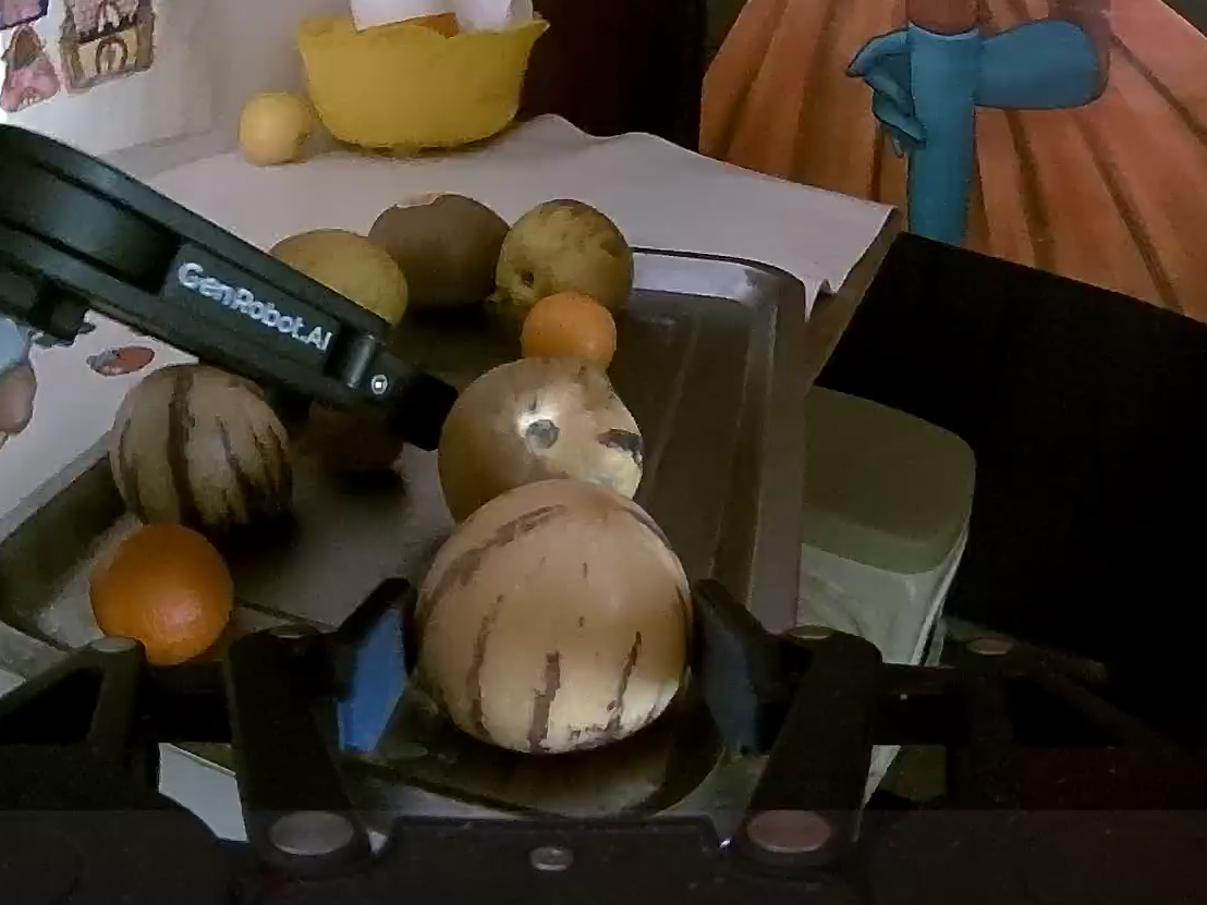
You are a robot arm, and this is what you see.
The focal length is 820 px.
The large yellow-green fruit @ (x=345, y=263) doesn't move. Which way, right or left, does the metal tray @ (x=708, y=362) need to travel in the image to reach it? Format: JSON -> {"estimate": "left"}
If the gripper fingers can only open to 3 centimetres, is the striped beige melon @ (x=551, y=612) narrow enough to fit between them? Format: JSON -> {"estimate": false}
Against the large yellow-green fruit @ (x=345, y=263), is the striped beige melon farther from or nearer to the camera? Reply farther or closer. Format: JSON -> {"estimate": "closer"}
Relative to the striped beige melon, is the large yellow-green fruit @ (x=345, y=263) on the left or the right in the image? Format: JSON -> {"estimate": "left"}
What is the depth of the kiwi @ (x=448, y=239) relative to the striped beige melon, as seen from the camera: closer or farther? Format: JSON -> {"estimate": "farther"}
Would a robot that picked up the striped beige melon and carried it to the metal tray @ (x=708, y=362) need to move it farther from the camera or closer to the camera? Format: JSON -> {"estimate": "farther"}
Please say whether the kiwi appears left or right of the metal tray @ (x=708, y=362) in the photo. Format: JSON -> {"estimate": "left"}
